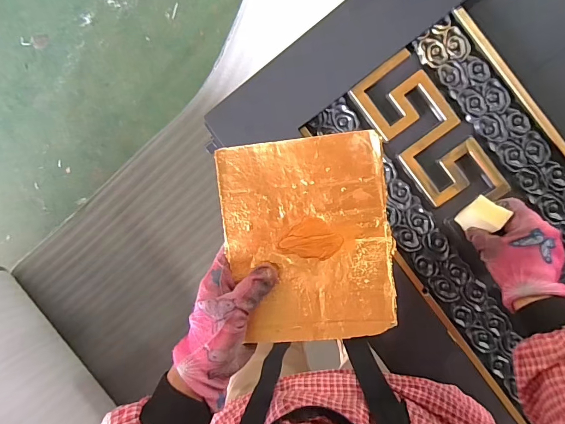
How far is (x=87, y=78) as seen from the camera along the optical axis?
1.256 metres

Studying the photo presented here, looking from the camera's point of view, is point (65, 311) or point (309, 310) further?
point (65, 311)

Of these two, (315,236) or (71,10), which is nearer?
(315,236)

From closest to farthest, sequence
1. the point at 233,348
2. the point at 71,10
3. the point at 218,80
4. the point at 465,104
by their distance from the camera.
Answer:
1. the point at 233,348
2. the point at 465,104
3. the point at 218,80
4. the point at 71,10

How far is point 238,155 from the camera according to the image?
0.309 metres

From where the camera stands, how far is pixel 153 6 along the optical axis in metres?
1.217

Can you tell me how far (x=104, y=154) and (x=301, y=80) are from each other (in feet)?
3.242

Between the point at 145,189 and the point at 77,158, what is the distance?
0.284 m

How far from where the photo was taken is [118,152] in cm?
127.7

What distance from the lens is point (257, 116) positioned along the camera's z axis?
54.1 cm

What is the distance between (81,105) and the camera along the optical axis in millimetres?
1270

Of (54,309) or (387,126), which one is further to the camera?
(54,309)

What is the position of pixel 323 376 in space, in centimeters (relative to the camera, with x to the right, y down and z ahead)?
(5.2, 20.6, 45.6)

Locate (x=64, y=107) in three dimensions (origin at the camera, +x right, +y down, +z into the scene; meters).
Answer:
(-0.770, -0.366, 1.276)

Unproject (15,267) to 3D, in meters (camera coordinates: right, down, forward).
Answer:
(-0.935, 0.194, 1.263)

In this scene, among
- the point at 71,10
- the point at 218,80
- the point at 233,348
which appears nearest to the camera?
the point at 233,348

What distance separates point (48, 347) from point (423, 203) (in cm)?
117.6

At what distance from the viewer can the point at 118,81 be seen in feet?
4.063

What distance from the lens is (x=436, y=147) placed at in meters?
0.506

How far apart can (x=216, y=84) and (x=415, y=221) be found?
2.748 feet

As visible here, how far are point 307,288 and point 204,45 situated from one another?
1118mm

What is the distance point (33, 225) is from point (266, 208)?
1308 mm

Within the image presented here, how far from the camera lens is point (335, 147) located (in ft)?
0.987
